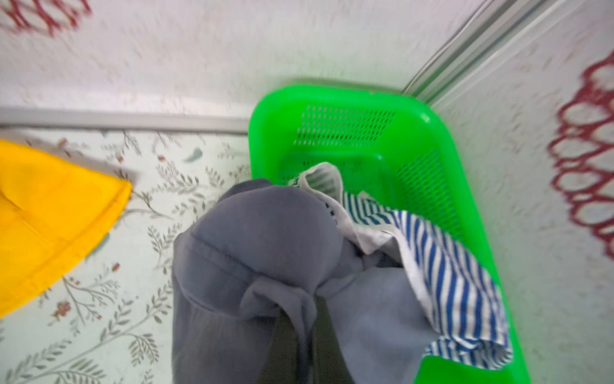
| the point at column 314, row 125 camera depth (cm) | 30.4 |
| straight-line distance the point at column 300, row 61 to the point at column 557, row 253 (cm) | 33.6 |
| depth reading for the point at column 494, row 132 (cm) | 25.7 |
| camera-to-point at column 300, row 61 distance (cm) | 27.5 |
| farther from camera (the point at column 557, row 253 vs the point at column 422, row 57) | point at column 422, row 57 |
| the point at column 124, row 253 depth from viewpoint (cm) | 23.9 |
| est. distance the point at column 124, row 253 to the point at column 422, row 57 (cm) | 43.4 |
